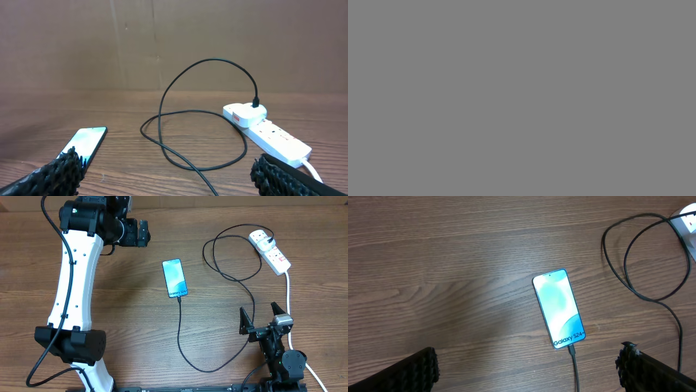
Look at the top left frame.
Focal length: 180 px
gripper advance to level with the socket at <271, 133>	8.6 inches
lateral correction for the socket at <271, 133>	right
